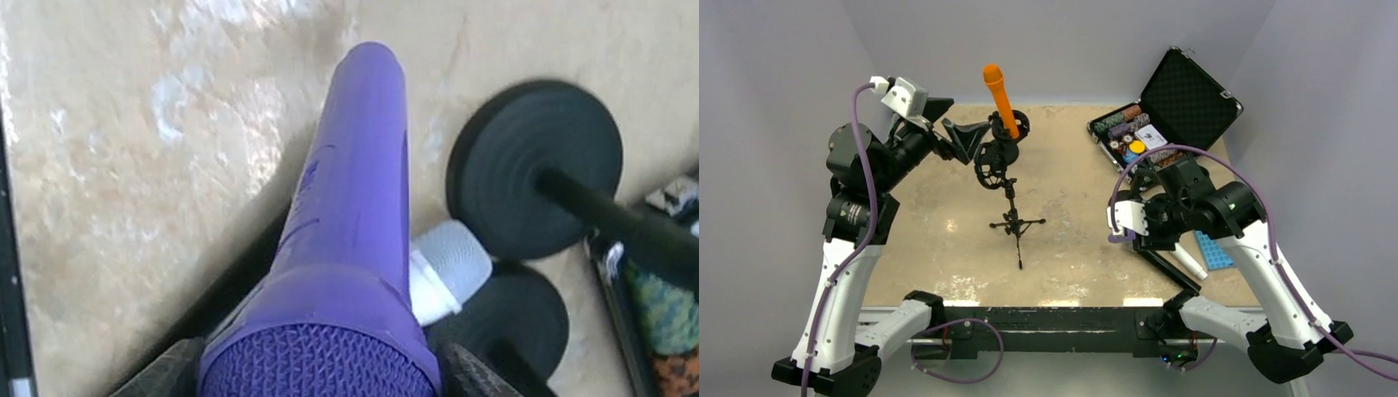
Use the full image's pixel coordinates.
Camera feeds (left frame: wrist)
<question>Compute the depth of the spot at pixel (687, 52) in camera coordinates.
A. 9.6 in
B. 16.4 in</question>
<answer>B.</answer>
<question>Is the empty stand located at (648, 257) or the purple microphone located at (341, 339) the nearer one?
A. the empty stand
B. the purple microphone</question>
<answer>B.</answer>
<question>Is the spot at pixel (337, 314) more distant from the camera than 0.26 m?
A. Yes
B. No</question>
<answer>B.</answer>
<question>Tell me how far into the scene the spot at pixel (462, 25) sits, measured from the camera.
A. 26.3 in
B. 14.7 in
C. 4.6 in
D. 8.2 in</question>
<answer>B.</answer>
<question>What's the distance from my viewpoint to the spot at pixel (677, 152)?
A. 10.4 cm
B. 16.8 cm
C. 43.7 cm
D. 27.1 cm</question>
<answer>C.</answer>
